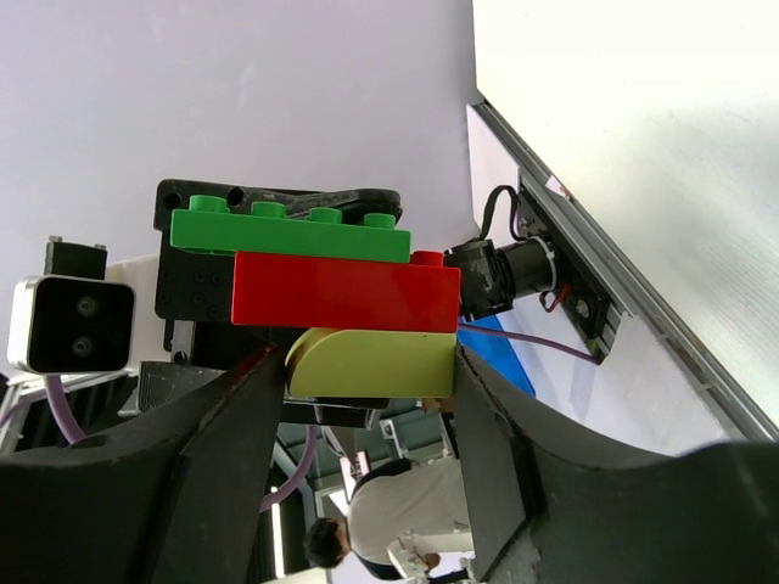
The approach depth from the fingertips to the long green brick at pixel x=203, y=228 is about 1.0 centimetres.
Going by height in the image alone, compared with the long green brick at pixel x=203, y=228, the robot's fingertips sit lower.
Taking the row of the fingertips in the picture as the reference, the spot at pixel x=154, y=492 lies below it.
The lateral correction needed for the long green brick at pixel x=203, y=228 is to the left.
